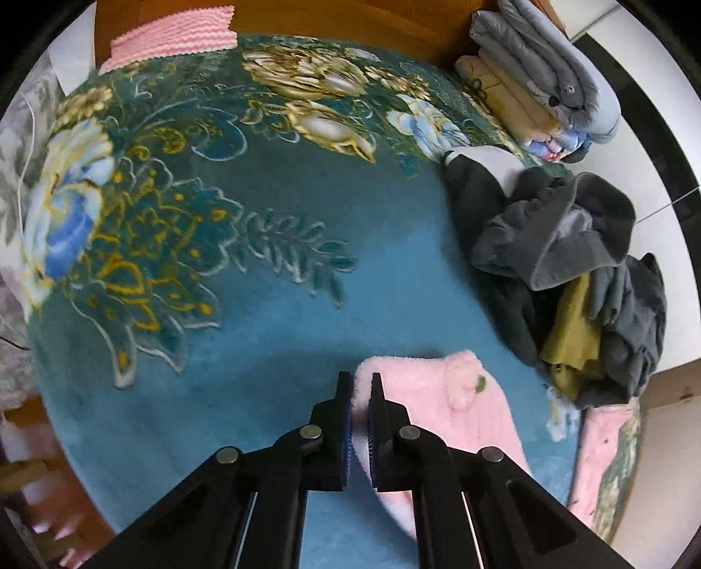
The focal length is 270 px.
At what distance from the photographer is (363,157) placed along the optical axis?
10.70 inches

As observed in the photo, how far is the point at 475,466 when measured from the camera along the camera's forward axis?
0.064 m

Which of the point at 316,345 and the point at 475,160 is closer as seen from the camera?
the point at 316,345

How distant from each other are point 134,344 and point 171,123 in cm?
21.8

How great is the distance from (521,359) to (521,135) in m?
0.694

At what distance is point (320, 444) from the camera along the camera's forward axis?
0.248 feet

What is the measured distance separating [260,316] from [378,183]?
0.188 m

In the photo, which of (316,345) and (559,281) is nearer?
(316,345)

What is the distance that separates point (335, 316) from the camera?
7.77 inches

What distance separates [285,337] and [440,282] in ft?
0.527

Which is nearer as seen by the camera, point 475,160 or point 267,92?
point 267,92

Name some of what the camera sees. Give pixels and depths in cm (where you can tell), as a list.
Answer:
- pink garment (438,407): 16.2 cm
- wooden headboard (329,17)
- pink towel (171,32)
- floral blanket (246,332): 16.6 cm

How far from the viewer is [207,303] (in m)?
0.159

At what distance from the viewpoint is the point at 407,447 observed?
0.236 feet

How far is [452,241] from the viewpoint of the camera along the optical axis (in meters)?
0.286

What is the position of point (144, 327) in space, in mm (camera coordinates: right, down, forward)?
(-135, 13, 135)

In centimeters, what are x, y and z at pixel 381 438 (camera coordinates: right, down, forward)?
(0.9, 4.2, 7.8)

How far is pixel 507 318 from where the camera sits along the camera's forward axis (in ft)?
0.883
